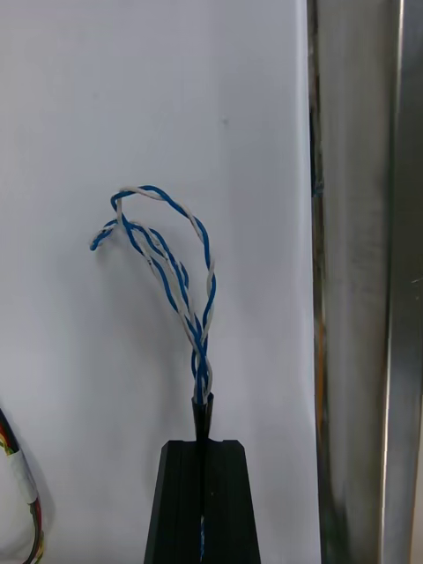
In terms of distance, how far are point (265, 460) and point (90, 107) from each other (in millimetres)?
146

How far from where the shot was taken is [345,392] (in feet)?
0.400

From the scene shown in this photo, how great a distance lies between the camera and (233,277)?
4.73 inches

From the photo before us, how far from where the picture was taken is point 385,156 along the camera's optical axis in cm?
8.5

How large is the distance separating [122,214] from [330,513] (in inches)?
5.87

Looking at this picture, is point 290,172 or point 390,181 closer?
point 390,181

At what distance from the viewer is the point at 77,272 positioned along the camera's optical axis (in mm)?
118

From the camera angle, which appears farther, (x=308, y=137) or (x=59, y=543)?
(x=59, y=543)

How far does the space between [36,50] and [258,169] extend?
7.2 centimetres

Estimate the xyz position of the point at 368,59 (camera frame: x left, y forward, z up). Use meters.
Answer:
(-0.040, 0.082, 0.053)

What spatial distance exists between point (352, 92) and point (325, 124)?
0.042 feet

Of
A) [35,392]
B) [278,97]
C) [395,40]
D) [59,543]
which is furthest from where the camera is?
[59,543]

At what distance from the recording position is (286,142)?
0.351 ft

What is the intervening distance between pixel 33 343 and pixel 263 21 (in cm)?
12.7

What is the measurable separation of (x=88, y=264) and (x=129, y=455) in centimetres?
8.1

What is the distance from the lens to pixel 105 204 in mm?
111

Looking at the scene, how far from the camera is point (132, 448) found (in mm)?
141

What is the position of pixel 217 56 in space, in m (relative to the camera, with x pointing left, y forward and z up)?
(-0.004, 0.099, 0.065)

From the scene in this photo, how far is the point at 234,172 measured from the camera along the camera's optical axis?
109 mm

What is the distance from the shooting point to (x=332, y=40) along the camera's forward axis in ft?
0.304

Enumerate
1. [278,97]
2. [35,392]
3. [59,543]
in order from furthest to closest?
[59,543] > [35,392] > [278,97]

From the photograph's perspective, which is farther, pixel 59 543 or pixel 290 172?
pixel 59 543

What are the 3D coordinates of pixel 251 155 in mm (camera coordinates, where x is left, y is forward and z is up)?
(-15, 108, 39)
